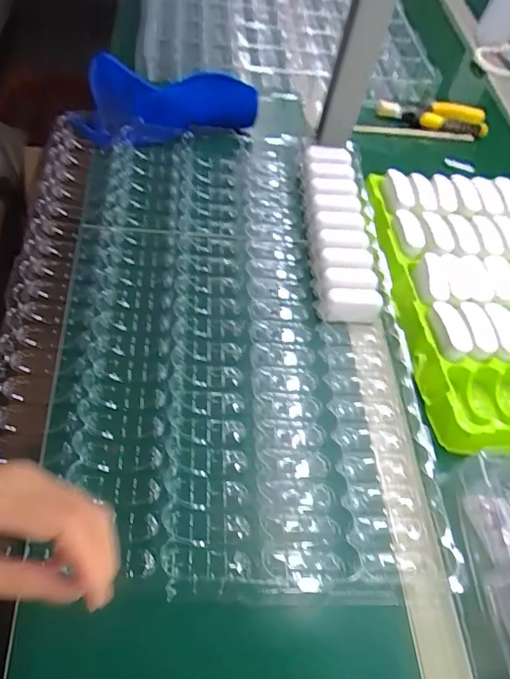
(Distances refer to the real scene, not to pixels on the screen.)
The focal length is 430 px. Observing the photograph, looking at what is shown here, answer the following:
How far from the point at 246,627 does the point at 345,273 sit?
0.378m

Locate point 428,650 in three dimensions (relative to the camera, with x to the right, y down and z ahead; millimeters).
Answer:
(134, 237, 283)

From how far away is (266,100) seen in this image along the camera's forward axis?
0.803 m

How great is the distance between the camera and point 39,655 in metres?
0.238

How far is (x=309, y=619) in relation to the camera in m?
0.284

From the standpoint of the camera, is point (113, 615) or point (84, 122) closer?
point (113, 615)

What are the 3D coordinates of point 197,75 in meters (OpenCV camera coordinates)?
(-0.087, -0.332, 0.726)

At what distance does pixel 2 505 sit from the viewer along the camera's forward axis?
181mm

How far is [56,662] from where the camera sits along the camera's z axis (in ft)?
0.780

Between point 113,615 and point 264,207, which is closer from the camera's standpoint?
point 113,615

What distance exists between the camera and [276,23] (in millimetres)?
928

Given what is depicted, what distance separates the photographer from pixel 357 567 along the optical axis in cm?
31.3

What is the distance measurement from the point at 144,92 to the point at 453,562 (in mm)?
734

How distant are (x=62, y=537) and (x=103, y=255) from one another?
362 millimetres

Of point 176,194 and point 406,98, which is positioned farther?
point 406,98

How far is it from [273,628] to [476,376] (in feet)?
1.065

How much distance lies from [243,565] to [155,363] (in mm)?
212

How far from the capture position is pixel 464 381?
18.34 inches

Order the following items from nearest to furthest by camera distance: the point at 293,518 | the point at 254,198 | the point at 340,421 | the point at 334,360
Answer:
the point at 293,518 < the point at 340,421 < the point at 334,360 < the point at 254,198

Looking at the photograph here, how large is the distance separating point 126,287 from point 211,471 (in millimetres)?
229

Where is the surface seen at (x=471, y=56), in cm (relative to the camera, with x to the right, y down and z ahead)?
(37.0, -45.2, 99.0)

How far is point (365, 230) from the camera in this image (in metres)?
0.575

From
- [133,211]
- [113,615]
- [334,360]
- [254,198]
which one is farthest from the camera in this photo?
[254,198]
